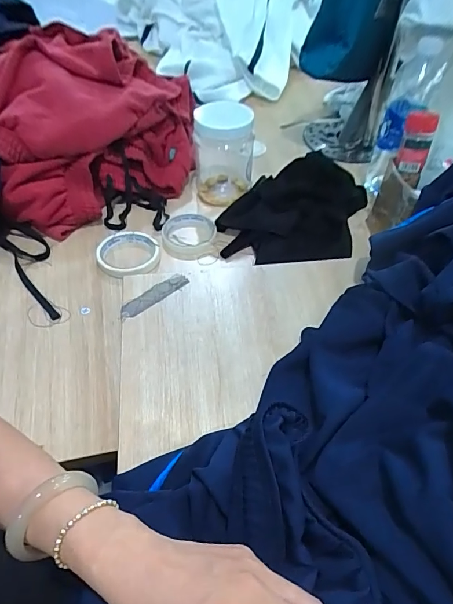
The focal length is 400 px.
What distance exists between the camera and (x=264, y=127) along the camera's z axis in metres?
0.946

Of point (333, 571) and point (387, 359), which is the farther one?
point (387, 359)

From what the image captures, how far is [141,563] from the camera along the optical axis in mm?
200

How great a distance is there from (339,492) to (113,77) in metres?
0.701

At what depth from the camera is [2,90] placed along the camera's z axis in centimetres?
69.9

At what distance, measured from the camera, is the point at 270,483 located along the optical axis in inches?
11.10

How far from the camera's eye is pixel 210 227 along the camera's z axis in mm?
697

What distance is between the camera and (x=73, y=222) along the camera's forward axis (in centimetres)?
67.9

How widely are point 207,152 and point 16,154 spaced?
0.314 metres

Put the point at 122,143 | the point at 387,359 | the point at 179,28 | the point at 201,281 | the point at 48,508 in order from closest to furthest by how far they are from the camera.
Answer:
the point at 48,508, the point at 387,359, the point at 201,281, the point at 122,143, the point at 179,28

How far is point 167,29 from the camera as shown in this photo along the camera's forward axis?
1.187 metres

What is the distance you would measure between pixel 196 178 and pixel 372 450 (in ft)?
2.023

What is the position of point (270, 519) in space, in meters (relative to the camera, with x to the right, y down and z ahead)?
(0.034, 0.168, 0.273)

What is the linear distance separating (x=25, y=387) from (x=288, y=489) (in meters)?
0.361

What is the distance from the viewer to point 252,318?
507 millimetres

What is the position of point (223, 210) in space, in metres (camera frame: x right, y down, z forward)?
(-0.005, -0.135, 0.735)

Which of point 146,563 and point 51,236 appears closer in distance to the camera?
point 146,563

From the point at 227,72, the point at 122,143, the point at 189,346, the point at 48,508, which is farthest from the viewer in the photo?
the point at 227,72

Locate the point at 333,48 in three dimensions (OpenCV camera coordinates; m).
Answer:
(0.171, -0.379, 0.769)

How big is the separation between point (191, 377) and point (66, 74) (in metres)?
0.516

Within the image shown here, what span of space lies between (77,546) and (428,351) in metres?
0.335

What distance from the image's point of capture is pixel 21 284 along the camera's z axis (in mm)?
607

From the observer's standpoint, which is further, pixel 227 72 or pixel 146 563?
pixel 227 72
